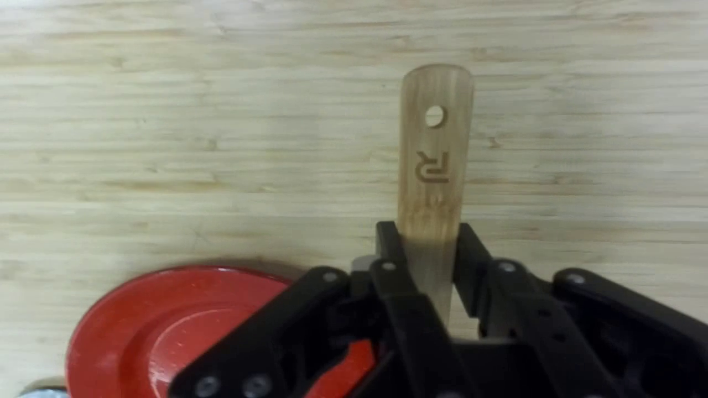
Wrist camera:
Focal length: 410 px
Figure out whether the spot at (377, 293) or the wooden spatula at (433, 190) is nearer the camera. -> the spot at (377, 293)
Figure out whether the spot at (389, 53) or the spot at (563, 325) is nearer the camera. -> the spot at (563, 325)
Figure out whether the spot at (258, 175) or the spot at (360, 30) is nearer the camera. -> the spot at (360, 30)
